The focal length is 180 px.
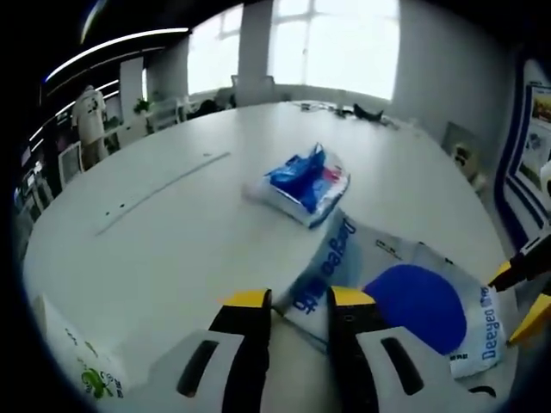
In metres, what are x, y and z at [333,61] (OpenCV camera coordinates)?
(0.476, -1.810, 1.603)

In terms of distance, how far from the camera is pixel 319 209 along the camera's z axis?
0.200 meters

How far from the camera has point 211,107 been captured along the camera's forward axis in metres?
1.917

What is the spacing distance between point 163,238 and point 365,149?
441 mm

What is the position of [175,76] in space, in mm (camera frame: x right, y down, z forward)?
(-2782, -3192, 2683)

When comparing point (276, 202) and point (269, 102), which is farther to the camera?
point (269, 102)

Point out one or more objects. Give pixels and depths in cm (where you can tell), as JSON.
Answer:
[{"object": "white table", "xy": [155, 224], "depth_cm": 17.4}, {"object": "small carton", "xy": [82, 366]}, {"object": "blue wrapped packet", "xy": [301, 184], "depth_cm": 22.0}, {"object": "clear Deeyeo bag", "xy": [405, 301]}]

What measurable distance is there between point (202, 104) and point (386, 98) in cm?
227.4

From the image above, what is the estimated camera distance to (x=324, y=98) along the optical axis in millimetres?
1959

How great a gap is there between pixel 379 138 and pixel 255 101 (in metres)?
1.052

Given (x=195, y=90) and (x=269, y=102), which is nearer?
(x=269, y=102)

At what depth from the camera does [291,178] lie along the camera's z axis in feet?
0.663

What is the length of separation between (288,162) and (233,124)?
1.319 feet

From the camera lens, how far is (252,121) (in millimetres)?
586

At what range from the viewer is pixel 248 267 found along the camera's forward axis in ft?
0.476

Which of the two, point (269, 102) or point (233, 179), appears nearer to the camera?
point (233, 179)

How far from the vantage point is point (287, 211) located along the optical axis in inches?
7.60

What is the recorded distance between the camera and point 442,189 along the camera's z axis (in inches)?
11.16
